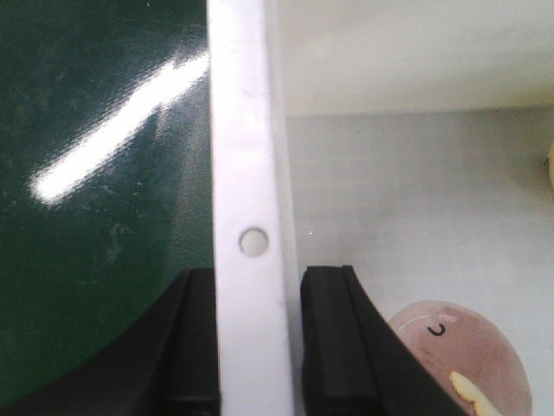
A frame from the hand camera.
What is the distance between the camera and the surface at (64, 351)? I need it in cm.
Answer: The camera is 28.8cm from the surface at (64, 351).
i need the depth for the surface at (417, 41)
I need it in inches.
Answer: Roughly 8.7in from the viewpoint.
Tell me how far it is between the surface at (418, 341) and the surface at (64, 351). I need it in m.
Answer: They're about 0.225m apart.
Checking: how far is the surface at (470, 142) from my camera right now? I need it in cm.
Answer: Close to 33.3cm.
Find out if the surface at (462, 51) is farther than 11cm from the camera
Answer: Yes.
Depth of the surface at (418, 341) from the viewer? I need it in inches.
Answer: It's about 9.0in away.
